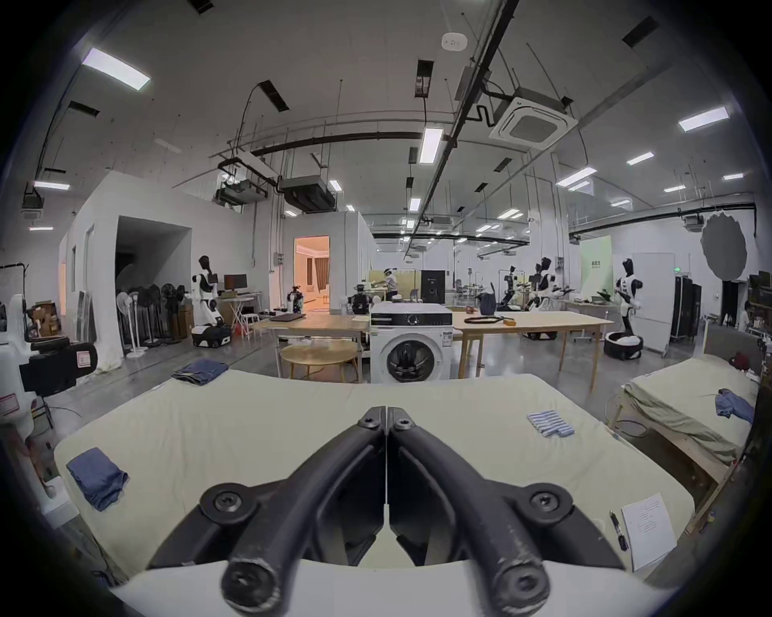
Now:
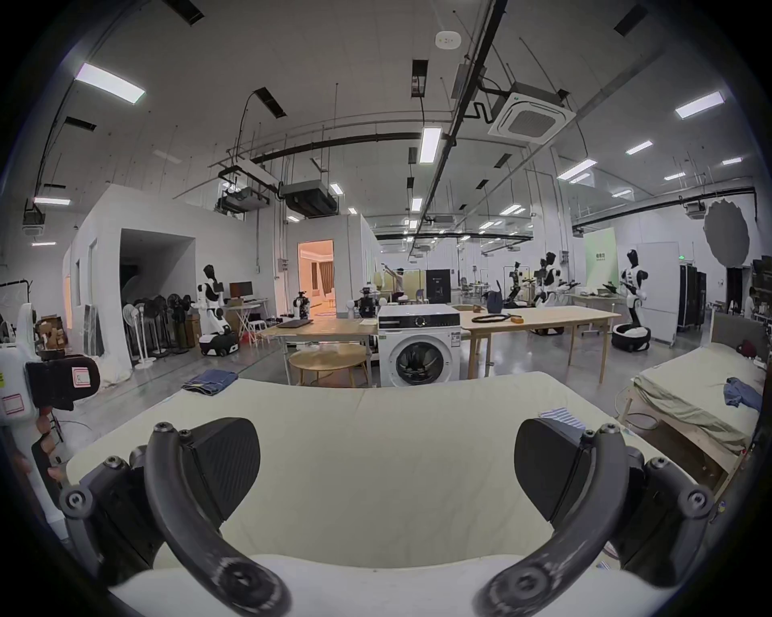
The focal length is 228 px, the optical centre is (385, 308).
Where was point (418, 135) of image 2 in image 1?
[420, 135]
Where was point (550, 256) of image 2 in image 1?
[546, 261]
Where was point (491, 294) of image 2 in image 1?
[485, 296]
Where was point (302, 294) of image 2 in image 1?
[296, 289]
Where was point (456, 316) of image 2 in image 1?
[449, 316]
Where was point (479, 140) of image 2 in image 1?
[480, 143]
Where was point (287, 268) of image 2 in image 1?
[282, 263]
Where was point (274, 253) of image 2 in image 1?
[269, 247]
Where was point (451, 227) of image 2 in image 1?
[448, 229]
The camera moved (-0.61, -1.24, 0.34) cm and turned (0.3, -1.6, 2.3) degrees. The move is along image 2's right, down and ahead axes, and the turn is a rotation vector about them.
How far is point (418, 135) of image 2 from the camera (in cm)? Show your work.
Same point in image 1: (420, 135)
Lens distortion: too large to triangulate
Estimated depth: about 333.5 cm
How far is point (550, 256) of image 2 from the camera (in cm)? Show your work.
Same point in image 1: (546, 261)
Lens distortion: too large to triangulate
Estimated depth: about 357.9 cm
